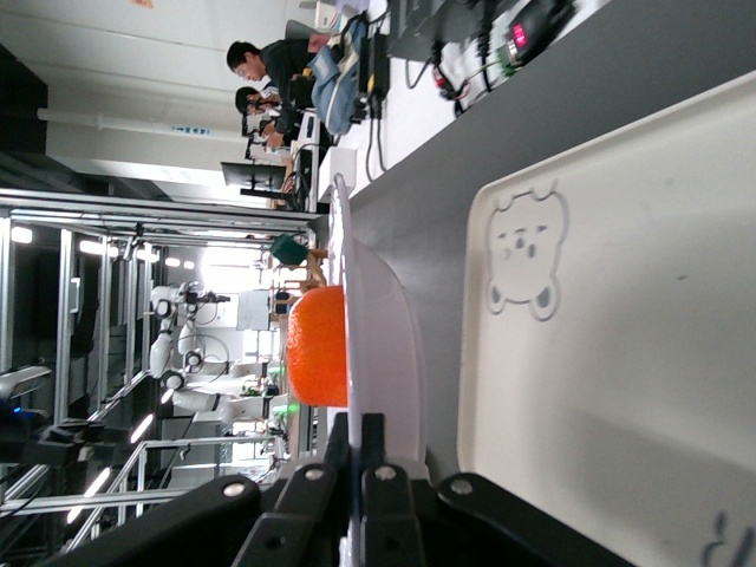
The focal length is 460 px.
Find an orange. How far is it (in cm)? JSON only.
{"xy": [315, 343], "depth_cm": 21.7}
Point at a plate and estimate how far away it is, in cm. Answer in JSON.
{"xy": [607, 389], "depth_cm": 26.1}
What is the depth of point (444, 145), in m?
0.534
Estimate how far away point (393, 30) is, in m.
0.584
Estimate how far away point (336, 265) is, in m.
0.263
